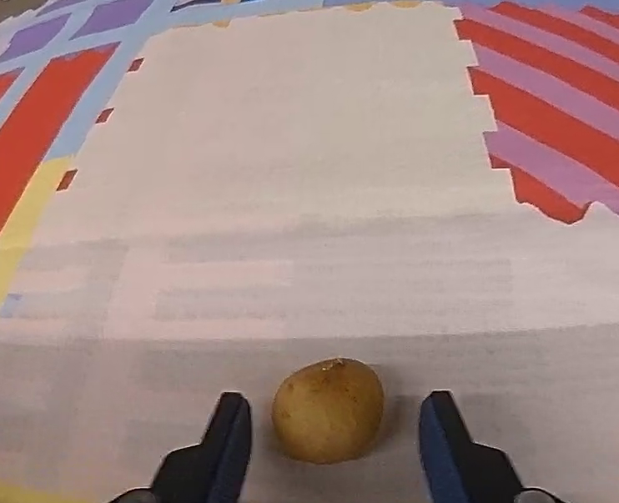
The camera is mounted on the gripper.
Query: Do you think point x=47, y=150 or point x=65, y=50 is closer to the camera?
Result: Point x=47, y=150 is the nearer one.
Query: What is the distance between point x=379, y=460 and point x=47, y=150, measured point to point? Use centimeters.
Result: I'd say 22.3 centimetres.
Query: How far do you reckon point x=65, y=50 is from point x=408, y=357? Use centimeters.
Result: About 33.0 centimetres, straight-line.
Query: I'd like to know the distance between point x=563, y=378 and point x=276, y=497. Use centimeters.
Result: Somewhere around 8.4 centimetres.
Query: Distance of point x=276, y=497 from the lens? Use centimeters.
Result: I'd estimate 12.1 centimetres.
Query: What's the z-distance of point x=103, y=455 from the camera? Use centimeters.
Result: Estimated at 13.5 centimetres.
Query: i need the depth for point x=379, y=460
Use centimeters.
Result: That's 12.3 centimetres.
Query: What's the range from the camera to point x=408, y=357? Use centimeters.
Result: 14.0 centimetres.
